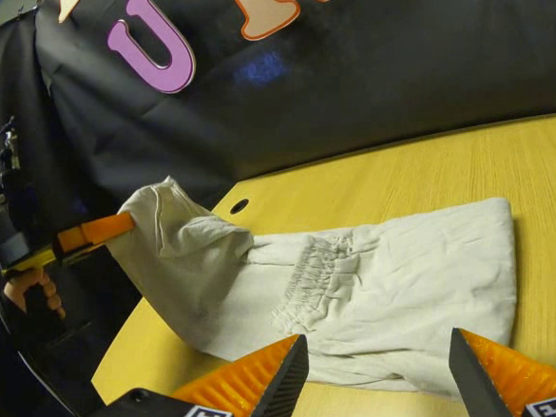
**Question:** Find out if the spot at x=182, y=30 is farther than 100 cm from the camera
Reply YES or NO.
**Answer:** NO

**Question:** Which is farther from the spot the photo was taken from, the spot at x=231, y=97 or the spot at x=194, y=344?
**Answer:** The spot at x=231, y=97

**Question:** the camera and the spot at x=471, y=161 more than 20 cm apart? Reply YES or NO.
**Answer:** YES

